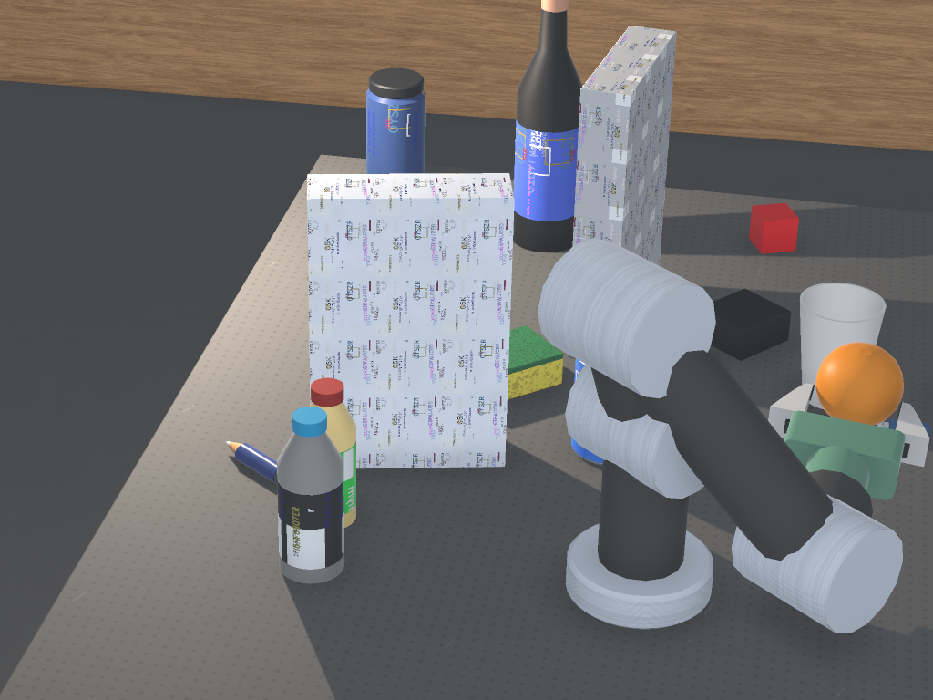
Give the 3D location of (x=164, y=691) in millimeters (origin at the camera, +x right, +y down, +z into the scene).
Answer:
(-249, 281, 1807)

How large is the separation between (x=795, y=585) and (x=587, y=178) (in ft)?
1.808

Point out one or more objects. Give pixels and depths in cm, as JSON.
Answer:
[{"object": "bottle", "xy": [547, 139], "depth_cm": 246.1}]

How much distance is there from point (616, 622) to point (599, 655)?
4.3cm

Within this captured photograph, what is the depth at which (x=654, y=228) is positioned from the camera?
238.3 centimetres

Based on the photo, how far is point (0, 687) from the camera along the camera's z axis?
307.2 centimetres

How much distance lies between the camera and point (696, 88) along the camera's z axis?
4.782m

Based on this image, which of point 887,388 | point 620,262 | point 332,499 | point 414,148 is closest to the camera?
point 620,262

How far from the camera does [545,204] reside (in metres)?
2.500

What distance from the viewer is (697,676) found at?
6.036 feet

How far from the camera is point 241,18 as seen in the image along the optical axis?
4.854 m

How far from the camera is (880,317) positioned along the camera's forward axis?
85.94 inches

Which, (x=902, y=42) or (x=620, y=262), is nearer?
(x=620, y=262)

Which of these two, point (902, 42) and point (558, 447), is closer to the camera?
point (558, 447)

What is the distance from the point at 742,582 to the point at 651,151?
0.538 m

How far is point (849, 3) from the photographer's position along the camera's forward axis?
182.71 inches

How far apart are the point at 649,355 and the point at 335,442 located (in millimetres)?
360

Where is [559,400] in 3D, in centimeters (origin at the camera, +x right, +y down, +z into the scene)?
(9.5, 5.2, 223.5)
